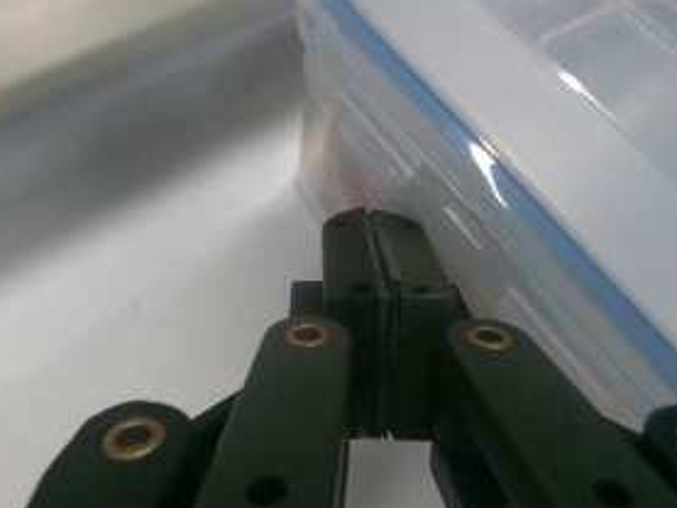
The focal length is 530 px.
### For this image, is the camera closer to point 338,247 or not, when compared with point 191,108?
yes

### Is point 189,159 out past 7 cm from the camera?
yes

### Estimate depth: point 299,120. I need it in cm. Round it.
about 17 cm

